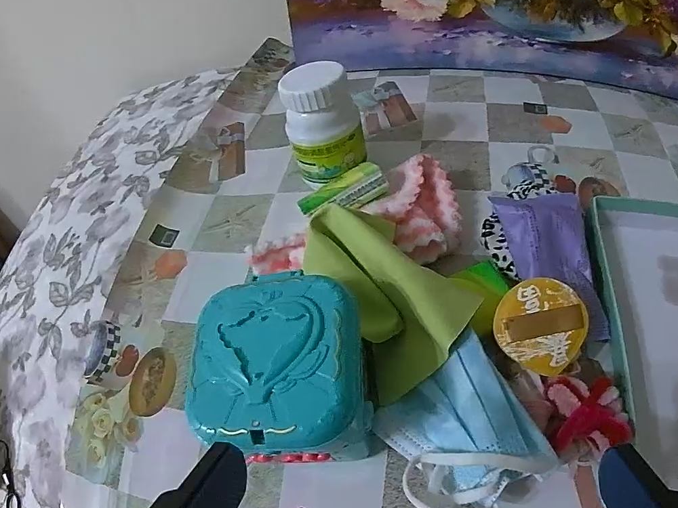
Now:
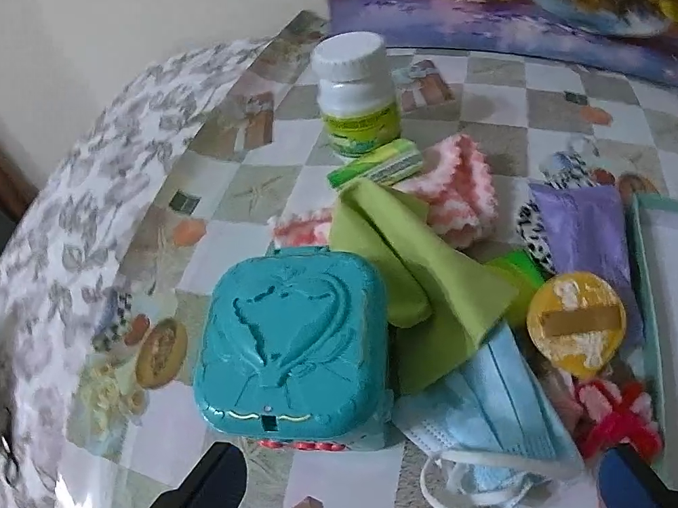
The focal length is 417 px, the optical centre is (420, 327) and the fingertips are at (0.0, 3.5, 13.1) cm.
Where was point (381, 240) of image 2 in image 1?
[351, 261]
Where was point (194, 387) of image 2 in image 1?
[186, 409]
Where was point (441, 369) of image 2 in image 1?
[415, 378]
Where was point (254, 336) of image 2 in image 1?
[238, 358]
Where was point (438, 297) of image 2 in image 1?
[407, 312]
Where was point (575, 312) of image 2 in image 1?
[538, 315]
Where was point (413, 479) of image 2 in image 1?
[397, 484]
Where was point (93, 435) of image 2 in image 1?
[91, 463]
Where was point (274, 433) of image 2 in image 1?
[263, 446]
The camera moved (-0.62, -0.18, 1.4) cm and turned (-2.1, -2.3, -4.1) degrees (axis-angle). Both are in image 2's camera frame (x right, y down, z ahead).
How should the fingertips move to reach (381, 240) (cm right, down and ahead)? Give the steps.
In image 1: (351, 261)
Lens distortion: small
Without the rotation = (351, 261) rotated by (2.1, 2.3, 4.1) degrees = (373, 241)
Parallax in x = 373 - 381 = -8 px, too small to triangulate
Estimated depth: about 22.6 cm
Right of the camera = (x - centre x) * depth / focal length = (381 - 420) * 22.6 / 417 = -2.1 cm
Down from the camera = (y - centre y) * depth / focal length = (240 - 327) * 22.6 / 417 = -4.7 cm
From the fingertips = (right, down, depth) - fingertips = (-2.1, -4.7, 22.6) - (0.0, 3.5, 13.1) = (-2.1, -8.2, 9.5) cm
Would closing now pinch that exact spot? no
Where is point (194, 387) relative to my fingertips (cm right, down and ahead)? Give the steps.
In image 1: (186, 409)
Lens distortion: too large to triangulate
Estimated depth: about 15.4 cm
Right of the camera: about -9.4 cm
Down from the camera: about 2.5 cm
From the fingertips = (right, down, depth) - fingertips = (-9.4, 2.5, 15.4) - (0.0, 3.5, 13.1) = (-9.4, -1.0, 2.3) cm
Would closing now pinch that exact spot? no
